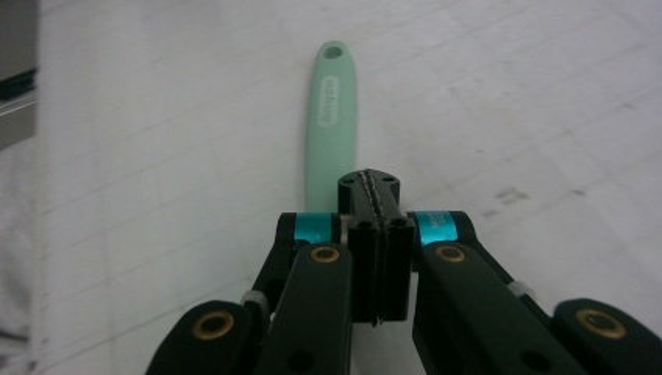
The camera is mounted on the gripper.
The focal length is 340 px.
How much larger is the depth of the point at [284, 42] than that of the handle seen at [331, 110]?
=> 28 mm
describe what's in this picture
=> A black gripper with its fingers together sits in front of a long handle-like object lying on a pale surface with faint lines.
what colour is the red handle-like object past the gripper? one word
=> Green
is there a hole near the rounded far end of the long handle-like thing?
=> Yes, there's a hole near its rounded end.
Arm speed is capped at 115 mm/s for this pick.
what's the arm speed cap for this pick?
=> The arm speed is capped at 115 mm/s.
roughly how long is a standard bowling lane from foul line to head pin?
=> About 18 m (60 ft)
